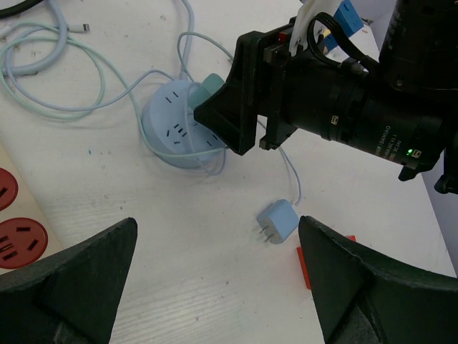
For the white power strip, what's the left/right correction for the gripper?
Looks like 14.3 cm left.
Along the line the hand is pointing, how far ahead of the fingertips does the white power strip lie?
2.1 cm or so.
